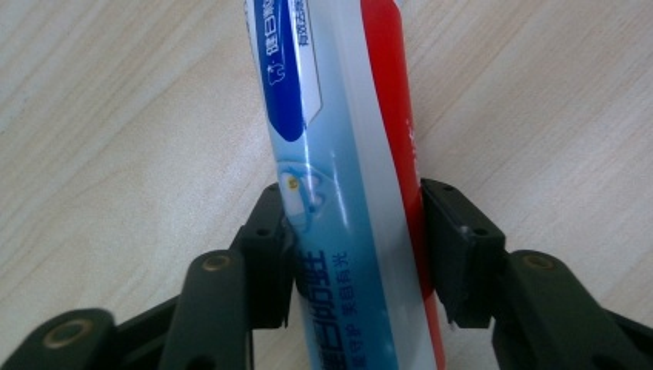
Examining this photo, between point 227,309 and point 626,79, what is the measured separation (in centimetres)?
13.8

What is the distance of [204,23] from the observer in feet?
0.351

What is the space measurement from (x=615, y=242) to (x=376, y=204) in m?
0.096

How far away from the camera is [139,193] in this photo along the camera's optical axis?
4.40 inches

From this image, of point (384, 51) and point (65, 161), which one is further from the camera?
point (65, 161)

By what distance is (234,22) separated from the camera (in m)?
0.107

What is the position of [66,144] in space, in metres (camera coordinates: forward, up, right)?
(0.110, 0.014, -0.086)

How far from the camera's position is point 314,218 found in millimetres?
69

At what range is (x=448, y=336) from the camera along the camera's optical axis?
11.7cm

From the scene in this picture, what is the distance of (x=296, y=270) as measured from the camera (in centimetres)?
7.2

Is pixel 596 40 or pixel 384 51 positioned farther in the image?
pixel 596 40

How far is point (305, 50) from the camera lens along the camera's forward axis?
0.219ft

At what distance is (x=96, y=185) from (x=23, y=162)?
25mm

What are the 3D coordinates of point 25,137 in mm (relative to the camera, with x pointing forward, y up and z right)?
(110, 16, -100)

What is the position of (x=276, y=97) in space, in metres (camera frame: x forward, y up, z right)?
(0.070, 0.018, -0.010)

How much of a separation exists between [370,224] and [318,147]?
21 mm

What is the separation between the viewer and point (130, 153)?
0.110 metres

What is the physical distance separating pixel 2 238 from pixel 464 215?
14.6cm

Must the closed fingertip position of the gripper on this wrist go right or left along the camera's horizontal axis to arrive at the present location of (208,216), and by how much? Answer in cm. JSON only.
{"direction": "left", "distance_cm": 4.9}

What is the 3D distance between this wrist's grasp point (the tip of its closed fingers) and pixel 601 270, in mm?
89

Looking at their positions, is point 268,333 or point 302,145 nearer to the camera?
point 302,145

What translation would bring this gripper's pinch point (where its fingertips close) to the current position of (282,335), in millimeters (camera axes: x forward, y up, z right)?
(2, -44, -25)

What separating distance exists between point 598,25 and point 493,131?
0.047 metres

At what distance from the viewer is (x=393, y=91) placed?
0.070m

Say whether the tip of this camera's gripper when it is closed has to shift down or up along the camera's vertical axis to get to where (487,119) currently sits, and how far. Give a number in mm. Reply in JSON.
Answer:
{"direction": "up", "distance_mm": 29}
